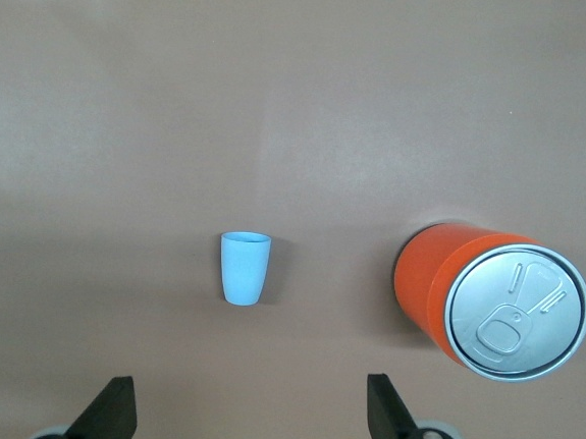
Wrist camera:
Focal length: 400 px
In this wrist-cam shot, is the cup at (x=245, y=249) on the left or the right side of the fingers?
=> Left.
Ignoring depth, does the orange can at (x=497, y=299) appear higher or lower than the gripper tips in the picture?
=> Higher.
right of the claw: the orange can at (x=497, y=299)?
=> Yes.
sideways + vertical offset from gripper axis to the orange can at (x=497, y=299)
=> Right: 26.8 centimeters; down: 4.5 centimeters.
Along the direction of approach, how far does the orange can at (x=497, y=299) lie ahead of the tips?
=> Around 28.3 centimeters.
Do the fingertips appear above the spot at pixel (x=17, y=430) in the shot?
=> Yes.
